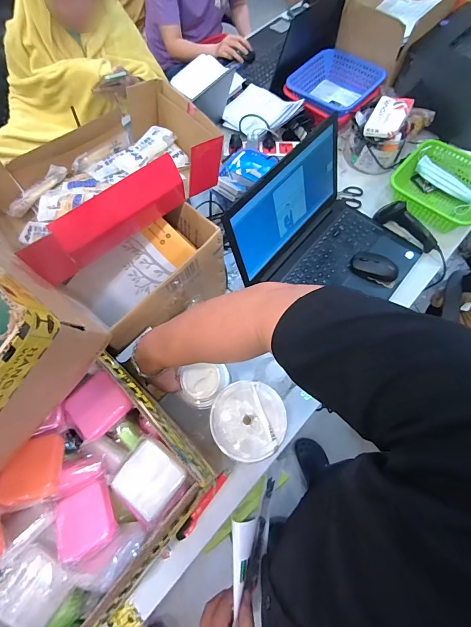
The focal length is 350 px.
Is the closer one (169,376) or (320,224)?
(169,376)

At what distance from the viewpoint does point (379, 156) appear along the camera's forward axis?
2.939ft

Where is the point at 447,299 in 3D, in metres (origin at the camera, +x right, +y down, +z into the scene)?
(0.595, -0.045, 0.970)

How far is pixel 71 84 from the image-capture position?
3.081 ft

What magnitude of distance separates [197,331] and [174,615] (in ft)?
4.096

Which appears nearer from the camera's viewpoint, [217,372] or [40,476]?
[40,476]

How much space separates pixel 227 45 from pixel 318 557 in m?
1.321

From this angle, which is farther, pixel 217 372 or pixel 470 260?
pixel 470 260

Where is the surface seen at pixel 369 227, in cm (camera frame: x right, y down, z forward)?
(34.2, -22.4, 86.5)

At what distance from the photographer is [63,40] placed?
0.912m

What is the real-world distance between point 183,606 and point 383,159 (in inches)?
59.62

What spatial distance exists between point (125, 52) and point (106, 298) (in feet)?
2.748

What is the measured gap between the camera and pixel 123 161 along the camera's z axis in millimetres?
593

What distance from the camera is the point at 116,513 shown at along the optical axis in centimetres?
39.9

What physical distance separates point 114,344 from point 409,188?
0.849m

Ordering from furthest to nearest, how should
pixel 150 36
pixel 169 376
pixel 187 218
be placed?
pixel 150 36 → pixel 187 218 → pixel 169 376

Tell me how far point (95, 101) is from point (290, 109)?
575 mm

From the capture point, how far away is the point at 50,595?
37.2cm

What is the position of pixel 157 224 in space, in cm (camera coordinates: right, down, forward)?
(-14.4, -16.8, 62.7)

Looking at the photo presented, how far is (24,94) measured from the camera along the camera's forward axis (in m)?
1.037

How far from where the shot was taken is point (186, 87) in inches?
41.97

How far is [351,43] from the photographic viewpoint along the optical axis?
3.065 ft

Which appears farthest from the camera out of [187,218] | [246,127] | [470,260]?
[470,260]
